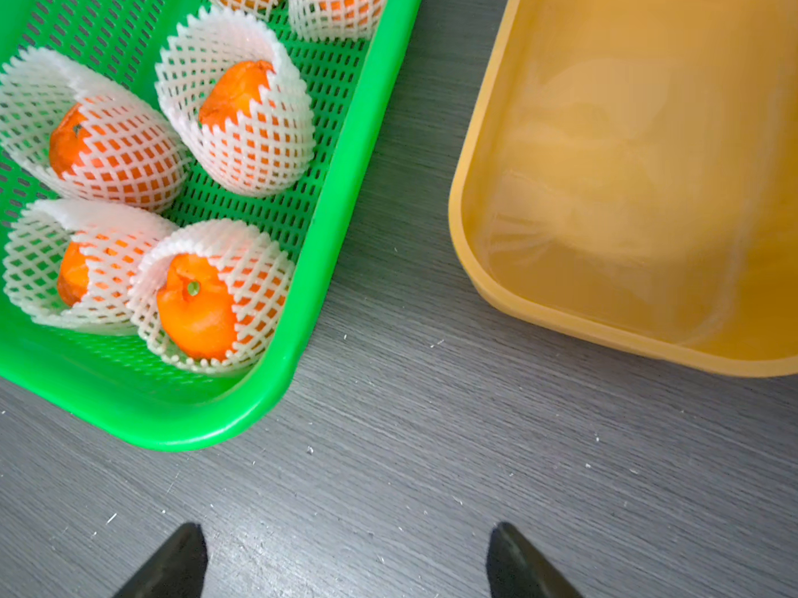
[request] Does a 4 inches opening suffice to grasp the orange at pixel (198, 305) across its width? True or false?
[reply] true
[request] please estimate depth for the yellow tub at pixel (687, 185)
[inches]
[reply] Maybe 8.5 inches.
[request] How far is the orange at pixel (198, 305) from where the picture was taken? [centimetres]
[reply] About 19.2 centimetres.
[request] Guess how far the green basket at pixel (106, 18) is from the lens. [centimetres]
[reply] Looks like 27.3 centimetres.
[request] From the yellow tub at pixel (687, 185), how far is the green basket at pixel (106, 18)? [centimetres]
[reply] About 38.9 centimetres apart.
